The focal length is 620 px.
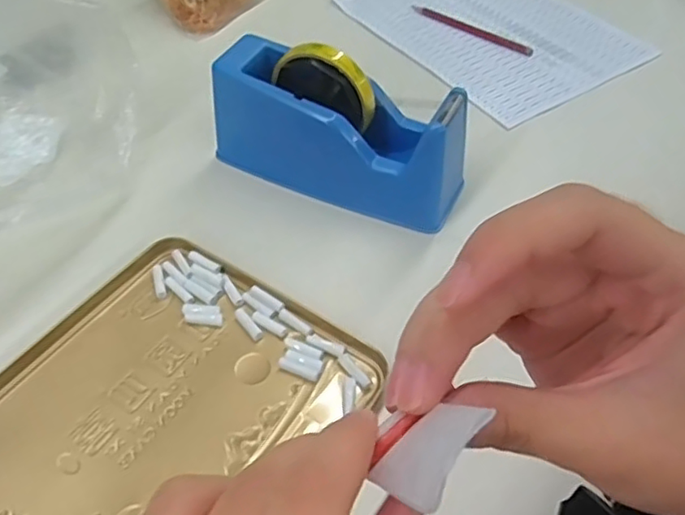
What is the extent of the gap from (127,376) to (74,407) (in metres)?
0.04

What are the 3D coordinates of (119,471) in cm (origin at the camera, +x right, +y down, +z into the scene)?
(-13.0, 12.4, 36.0)

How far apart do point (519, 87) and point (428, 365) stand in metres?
0.51

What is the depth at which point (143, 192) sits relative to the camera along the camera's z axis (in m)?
0.51

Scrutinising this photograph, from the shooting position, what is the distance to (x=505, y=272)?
0.462ft

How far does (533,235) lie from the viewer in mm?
140

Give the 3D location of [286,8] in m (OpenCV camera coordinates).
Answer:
(-0.070, -0.311, 0.757)

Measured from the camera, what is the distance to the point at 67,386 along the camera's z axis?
0.39 m

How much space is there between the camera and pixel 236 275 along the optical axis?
441mm

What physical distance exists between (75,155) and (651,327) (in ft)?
1.60

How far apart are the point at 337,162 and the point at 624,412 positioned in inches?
13.56

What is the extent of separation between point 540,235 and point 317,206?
0.37 meters

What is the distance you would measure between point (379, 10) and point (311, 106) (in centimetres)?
31.1

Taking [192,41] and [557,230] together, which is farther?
[192,41]

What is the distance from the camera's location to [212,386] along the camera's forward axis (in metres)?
0.40

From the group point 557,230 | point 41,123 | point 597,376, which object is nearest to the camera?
point 557,230

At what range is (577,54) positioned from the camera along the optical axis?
64.2 cm

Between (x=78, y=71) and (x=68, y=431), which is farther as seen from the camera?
(x=78, y=71)

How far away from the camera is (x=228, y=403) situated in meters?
0.39

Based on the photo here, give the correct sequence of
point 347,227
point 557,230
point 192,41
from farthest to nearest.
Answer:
point 192,41 → point 347,227 → point 557,230

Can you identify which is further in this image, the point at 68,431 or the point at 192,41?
the point at 192,41

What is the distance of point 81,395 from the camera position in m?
0.39

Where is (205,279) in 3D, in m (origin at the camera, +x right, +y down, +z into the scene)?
(-0.099, 0.016, 0.441)
